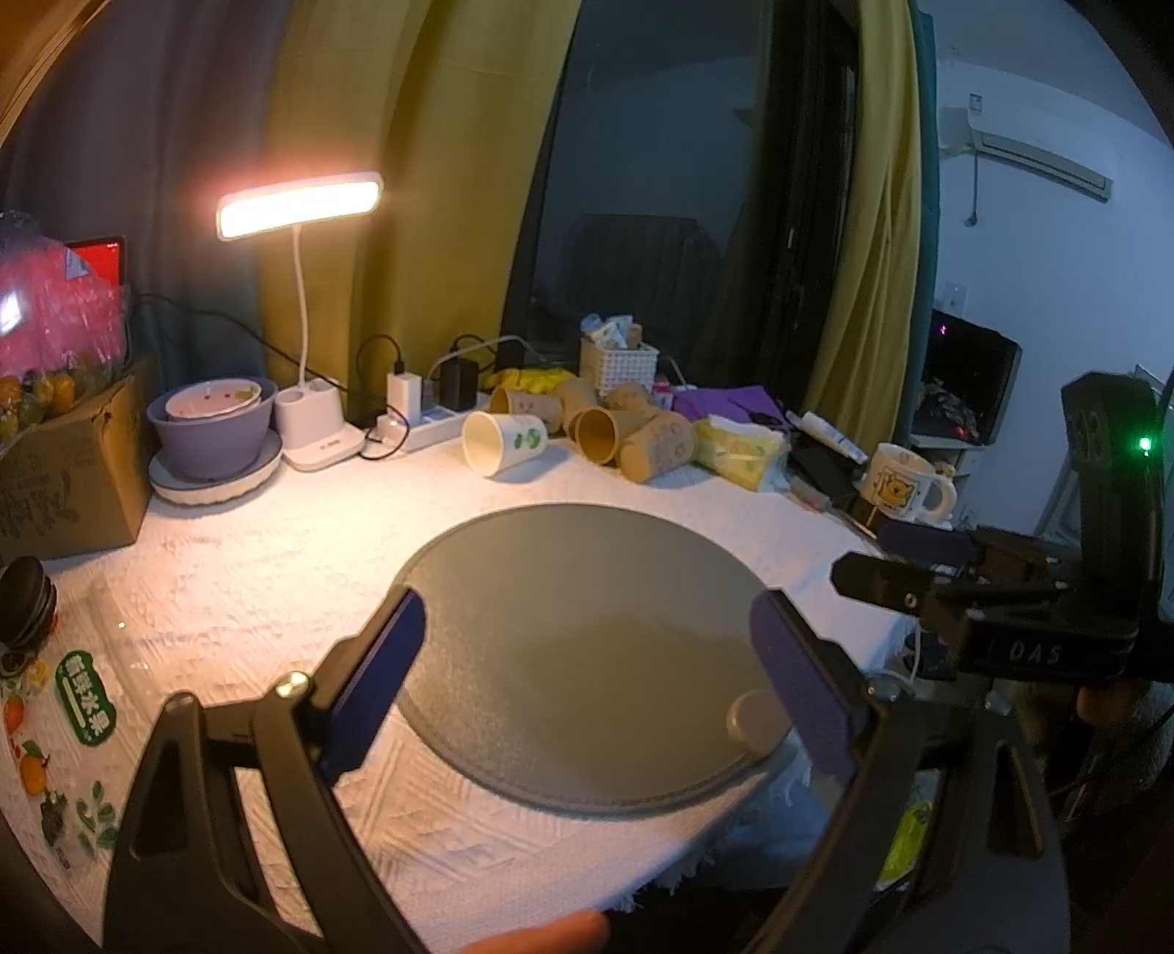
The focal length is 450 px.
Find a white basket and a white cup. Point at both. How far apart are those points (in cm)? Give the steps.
White basket: at (609, 369), depth ≈ 65.8 cm
White cup: at (499, 442), depth ≈ 47.2 cm
Gap in the image plane ≈ 17.7 cm
Depth gap = 65.8 - 47.2 = 18.6 cm
Distance = √(gap in the image plane² + depth gap²) = √(17.7² + 18.6²) = 25.7 cm
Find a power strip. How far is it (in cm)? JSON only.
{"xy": [438, 425], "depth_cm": 55.1}
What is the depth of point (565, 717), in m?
0.240
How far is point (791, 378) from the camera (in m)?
1.177
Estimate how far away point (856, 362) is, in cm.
103.1
